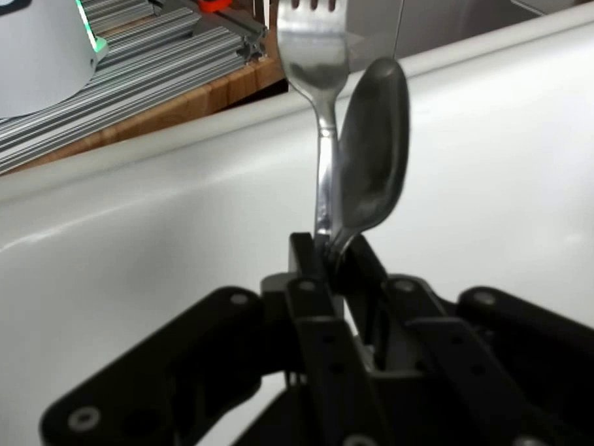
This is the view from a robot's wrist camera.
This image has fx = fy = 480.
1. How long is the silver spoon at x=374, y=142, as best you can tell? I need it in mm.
53 millimeters
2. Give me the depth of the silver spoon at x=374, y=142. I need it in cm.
15 centimeters
